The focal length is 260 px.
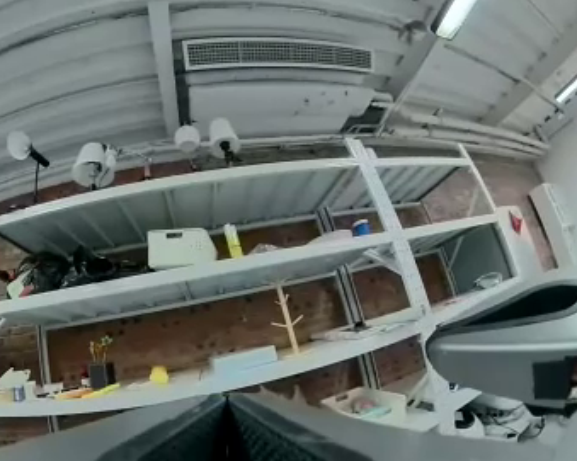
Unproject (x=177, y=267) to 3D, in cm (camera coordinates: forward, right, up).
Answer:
(91.0, -41.9, -13.8)

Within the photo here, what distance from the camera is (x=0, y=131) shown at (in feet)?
3.734

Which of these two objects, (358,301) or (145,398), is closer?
(145,398)

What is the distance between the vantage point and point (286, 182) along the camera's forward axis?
139.8cm

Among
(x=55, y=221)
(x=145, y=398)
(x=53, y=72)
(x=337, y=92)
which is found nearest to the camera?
(x=145, y=398)

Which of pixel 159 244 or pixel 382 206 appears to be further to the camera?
pixel 382 206

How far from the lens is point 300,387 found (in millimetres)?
1437

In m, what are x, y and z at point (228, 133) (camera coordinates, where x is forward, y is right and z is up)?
(1.286, -0.288, 0.507)

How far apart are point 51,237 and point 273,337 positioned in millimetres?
1432

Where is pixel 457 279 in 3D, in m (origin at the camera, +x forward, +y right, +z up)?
(2.024, 1.409, -0.360)

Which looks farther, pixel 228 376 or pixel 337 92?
pixel 337 92

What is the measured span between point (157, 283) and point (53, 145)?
5.885 feet

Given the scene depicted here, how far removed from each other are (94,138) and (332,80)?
73.61 inches

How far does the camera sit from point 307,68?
1.624 metres

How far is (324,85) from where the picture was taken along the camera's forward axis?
1.738 meters

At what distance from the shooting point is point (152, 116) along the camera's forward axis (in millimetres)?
1785

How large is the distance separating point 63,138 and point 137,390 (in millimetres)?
2016

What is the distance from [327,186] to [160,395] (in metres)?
1.379

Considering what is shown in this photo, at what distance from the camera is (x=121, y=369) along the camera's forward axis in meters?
1.142

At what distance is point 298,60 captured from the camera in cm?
152.8

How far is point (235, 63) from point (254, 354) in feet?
5.040

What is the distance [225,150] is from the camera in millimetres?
1314

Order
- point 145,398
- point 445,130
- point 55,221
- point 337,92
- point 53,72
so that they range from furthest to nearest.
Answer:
1. point 445,130
2. point 337,92
3. point 53,72
4. point 55,221
5. point 145,398
